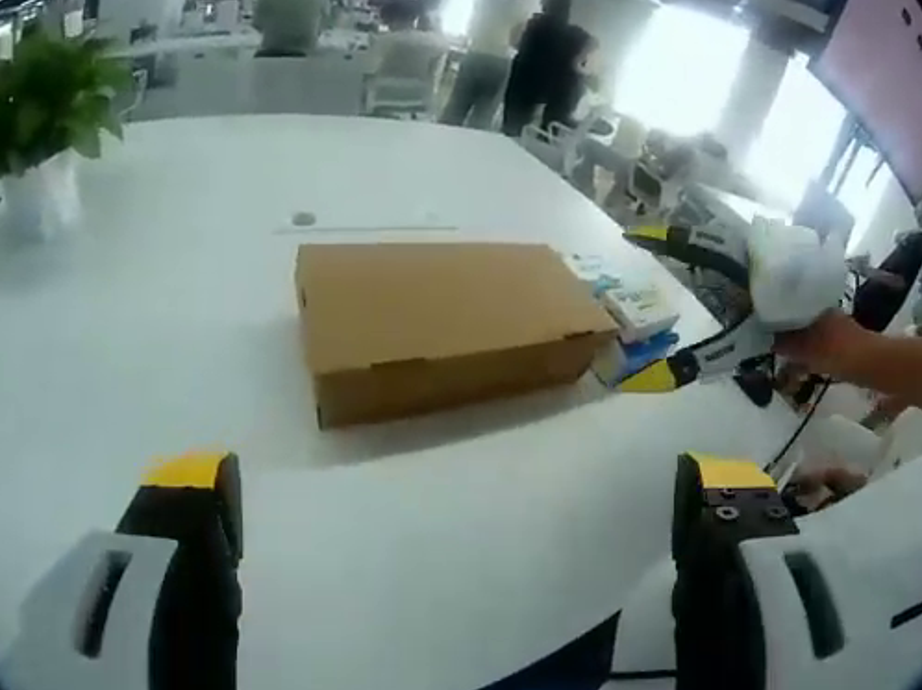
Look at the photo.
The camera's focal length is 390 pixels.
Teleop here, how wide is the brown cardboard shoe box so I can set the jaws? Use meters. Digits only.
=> 0.161
